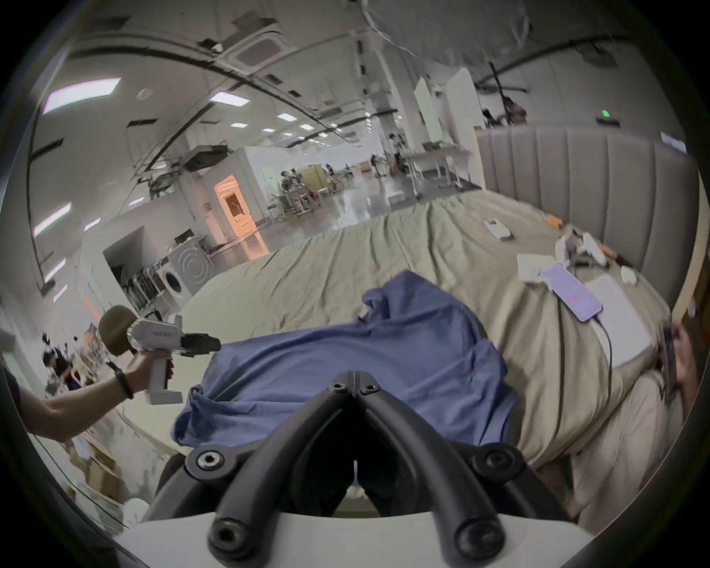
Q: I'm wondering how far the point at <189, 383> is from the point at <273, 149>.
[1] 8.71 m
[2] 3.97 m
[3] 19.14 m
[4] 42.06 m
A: 1
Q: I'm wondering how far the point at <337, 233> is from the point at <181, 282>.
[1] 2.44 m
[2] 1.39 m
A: 1
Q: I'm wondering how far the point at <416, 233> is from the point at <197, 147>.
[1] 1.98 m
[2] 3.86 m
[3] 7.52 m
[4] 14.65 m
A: 3
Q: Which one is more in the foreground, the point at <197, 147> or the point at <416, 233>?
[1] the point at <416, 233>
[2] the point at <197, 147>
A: 1
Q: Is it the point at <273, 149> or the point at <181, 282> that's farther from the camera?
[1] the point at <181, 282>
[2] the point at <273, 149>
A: 2
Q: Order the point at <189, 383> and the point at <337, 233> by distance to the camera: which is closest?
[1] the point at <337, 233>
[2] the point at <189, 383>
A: 2
